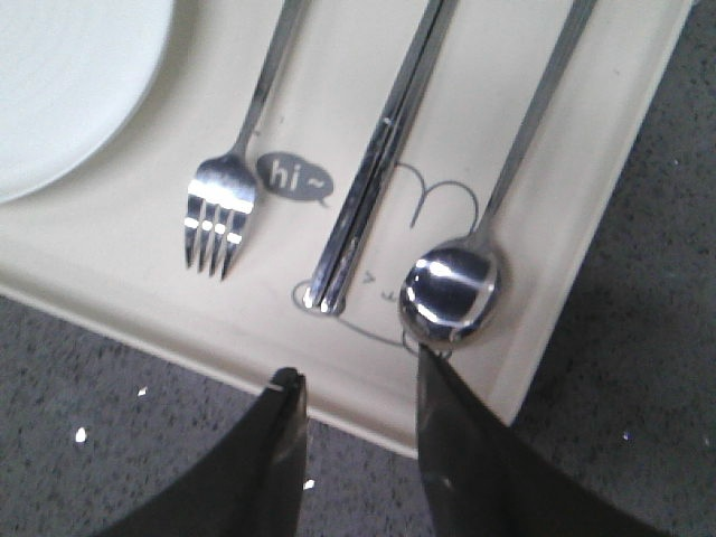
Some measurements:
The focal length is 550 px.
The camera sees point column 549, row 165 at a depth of 8 in.
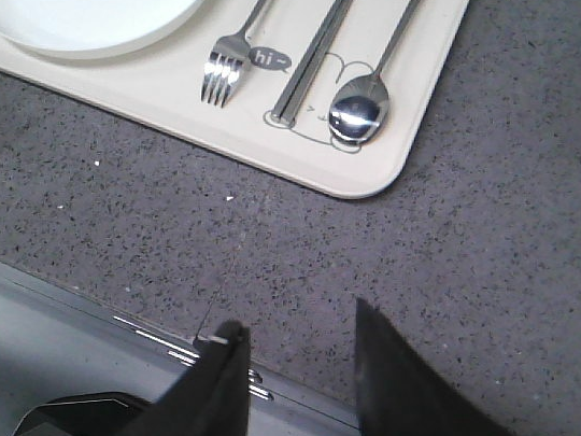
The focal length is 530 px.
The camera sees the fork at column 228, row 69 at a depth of 14 in.
